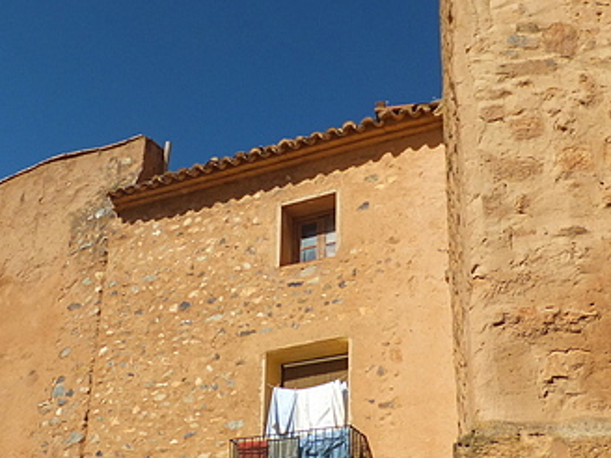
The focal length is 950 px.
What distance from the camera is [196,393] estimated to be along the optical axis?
38.0 ft

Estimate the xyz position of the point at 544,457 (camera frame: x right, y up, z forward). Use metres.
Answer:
(0.75, -0.73, 3.15)

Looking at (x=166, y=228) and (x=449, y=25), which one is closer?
(x=449, y=25)

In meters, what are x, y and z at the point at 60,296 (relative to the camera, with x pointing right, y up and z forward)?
(-3.57, -0.99, 13.55)

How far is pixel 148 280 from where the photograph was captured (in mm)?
12788

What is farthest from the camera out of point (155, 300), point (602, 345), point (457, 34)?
point (155, 300)

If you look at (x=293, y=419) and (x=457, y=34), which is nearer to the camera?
(x=457, y=34)

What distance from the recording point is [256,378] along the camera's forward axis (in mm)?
11322

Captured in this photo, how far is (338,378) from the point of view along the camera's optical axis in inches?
436

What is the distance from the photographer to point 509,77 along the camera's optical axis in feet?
12.8

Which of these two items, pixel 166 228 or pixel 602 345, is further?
pixel 166 228

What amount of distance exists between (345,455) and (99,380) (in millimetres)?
3838

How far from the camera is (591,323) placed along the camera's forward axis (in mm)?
3368

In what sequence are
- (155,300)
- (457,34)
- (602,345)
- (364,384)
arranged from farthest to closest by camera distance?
(155,300) > (364,384) > (457,34) > (602,345)

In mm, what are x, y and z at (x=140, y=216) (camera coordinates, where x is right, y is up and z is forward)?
(-2362, 169, 13434)

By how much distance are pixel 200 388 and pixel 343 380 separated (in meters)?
1.85

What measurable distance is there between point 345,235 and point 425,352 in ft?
6.20

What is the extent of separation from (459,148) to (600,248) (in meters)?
0.72

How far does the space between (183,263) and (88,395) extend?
2.16 m

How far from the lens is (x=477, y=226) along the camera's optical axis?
363 cm

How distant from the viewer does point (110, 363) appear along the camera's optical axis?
12.4 metres

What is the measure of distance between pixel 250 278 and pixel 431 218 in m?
2.40

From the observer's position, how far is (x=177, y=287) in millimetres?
12499
